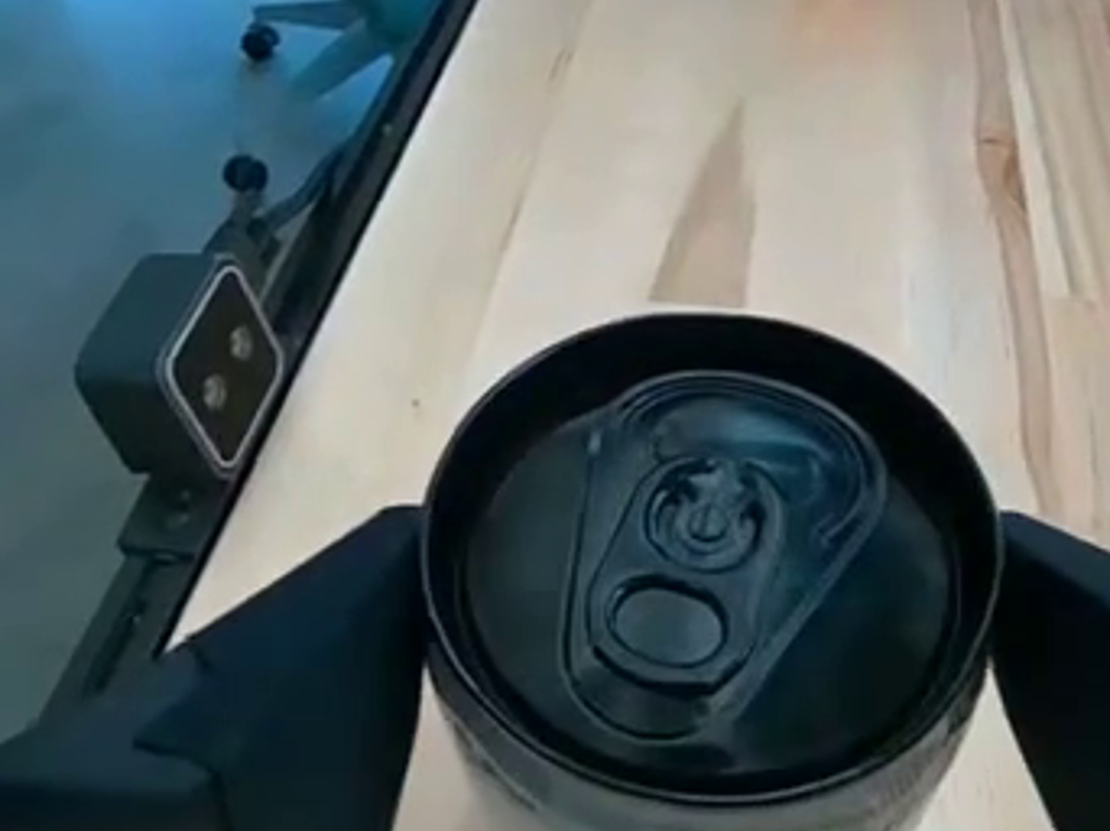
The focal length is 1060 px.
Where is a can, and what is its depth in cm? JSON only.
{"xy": [715, 520], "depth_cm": 10.0}
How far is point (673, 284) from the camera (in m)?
0.348
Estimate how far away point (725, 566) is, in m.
0.097
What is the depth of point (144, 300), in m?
0.270
